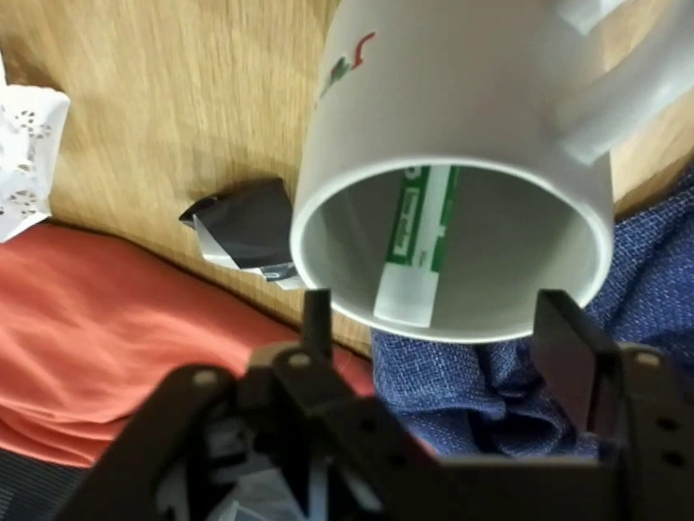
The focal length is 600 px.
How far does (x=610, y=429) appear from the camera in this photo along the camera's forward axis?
0.12 meters

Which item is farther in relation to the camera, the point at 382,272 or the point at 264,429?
the point at 382,272

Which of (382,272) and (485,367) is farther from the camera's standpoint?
(485,367)

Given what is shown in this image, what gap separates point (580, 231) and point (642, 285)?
16.0cm

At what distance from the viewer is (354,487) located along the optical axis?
0.283ft

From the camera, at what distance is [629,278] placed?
318 mm

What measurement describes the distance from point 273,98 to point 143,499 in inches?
8.08

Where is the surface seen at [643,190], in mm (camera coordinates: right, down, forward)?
(135, -32, 280)

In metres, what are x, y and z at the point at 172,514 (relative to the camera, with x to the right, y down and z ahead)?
(-0.027, 0.039, 0.091)

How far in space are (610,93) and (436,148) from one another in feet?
0.13

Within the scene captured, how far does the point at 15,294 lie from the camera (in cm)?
37.1

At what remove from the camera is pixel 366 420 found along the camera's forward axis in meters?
0.10

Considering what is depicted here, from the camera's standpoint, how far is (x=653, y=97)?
0.13 metres

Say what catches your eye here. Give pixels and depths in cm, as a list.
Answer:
- cup (447, 100): 14.6 cm
- dark wrapper (244, 227): 29.2 cm
- marker (420, 246): 19.1 cm

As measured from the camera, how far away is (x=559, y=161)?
14.2cm

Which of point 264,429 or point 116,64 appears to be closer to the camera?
point 264,429

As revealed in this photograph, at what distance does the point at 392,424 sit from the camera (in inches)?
3.78
